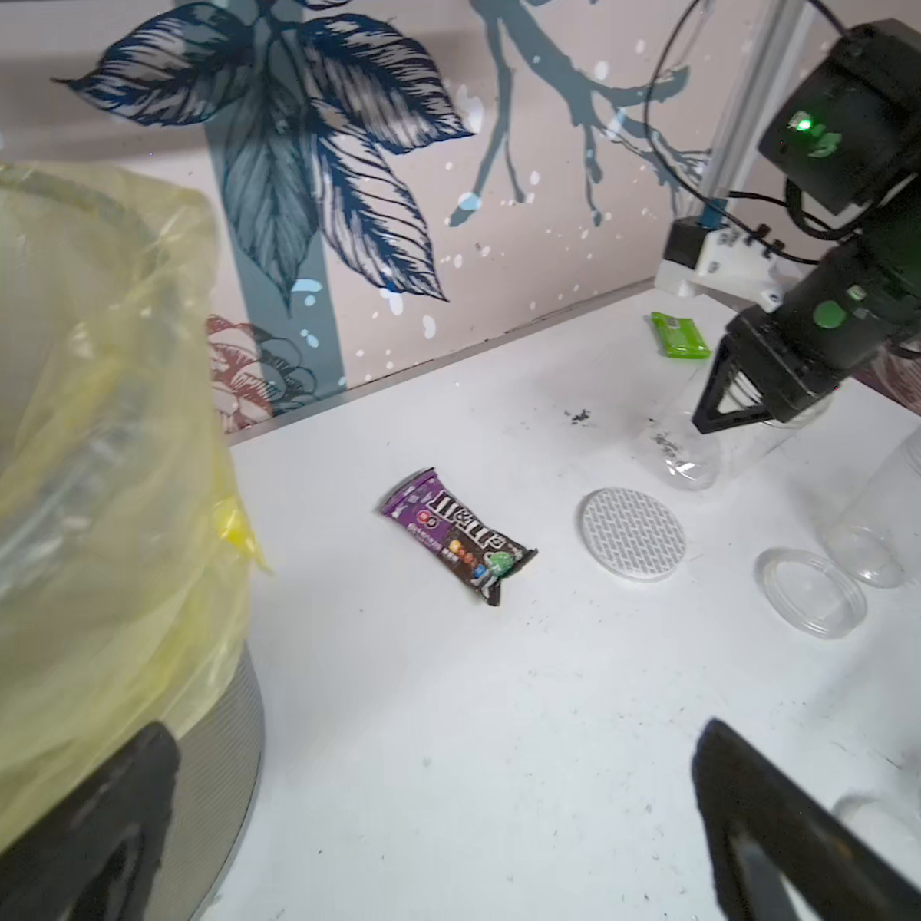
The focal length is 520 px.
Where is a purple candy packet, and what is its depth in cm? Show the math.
Pixel: (476, 551)
Opposite edges: (397, 485), (509, 575)
Size in pixels = sqrt((509 - 397)**2 + (575 - 485)**2) = 144 px
Real size ~ 12.1 cm
Distance from the camera = focal length * real size / size in pixels = 520 * 12.1 / 144 = 43.7 cm
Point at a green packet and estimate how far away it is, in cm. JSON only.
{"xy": [681, 337], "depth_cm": 63.3}
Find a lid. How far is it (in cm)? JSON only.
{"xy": [813, 596], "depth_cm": 40.6}
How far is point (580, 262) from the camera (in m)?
0.692
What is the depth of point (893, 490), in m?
0.383
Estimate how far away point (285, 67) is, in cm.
39.5
